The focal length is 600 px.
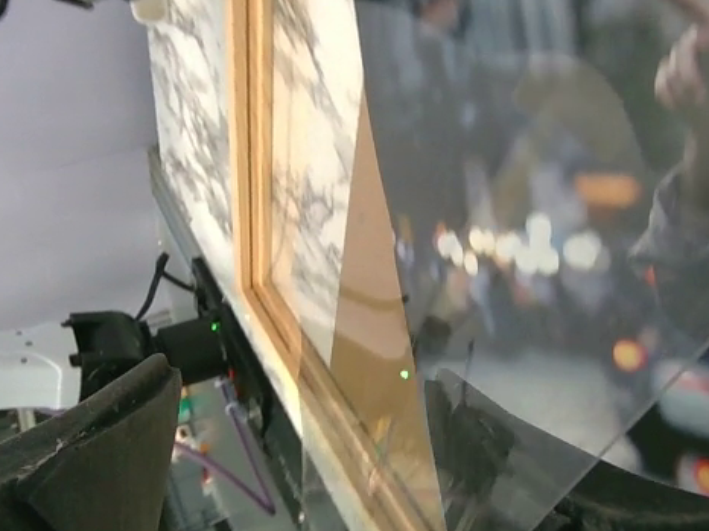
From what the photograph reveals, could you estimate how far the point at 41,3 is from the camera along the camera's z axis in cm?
57.8

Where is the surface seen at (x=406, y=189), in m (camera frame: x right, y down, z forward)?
(0.020, -0.029, 0.233)

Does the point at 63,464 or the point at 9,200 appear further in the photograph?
the point at 9,200

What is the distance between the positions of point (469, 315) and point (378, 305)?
6.7 centimetres

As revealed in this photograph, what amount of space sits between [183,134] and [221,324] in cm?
18.3

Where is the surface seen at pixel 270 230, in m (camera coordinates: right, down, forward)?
(-0.057, -0.023, 0.400)

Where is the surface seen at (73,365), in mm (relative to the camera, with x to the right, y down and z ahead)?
(-233, 83, 478)

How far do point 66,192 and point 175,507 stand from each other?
5.945ft

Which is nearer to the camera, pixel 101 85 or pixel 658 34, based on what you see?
pixel 658 34

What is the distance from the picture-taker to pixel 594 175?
0.156m

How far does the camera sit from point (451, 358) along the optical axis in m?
0.233

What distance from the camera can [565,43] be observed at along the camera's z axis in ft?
0.507

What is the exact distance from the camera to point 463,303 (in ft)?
0.716

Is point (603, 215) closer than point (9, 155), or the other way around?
point (603, 215)

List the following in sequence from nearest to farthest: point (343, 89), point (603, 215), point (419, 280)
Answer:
point (603, 215) < point (419, 280) < point (343, 89)

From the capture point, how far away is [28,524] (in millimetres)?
71

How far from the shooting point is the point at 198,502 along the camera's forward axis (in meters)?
2.209

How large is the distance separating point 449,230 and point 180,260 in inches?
22.07

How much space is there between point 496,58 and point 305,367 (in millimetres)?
248

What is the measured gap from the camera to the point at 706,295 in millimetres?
136

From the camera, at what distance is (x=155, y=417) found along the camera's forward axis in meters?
0.130

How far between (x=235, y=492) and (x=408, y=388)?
592 mm

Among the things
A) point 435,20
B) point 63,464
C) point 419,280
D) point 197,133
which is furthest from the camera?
point 197,133
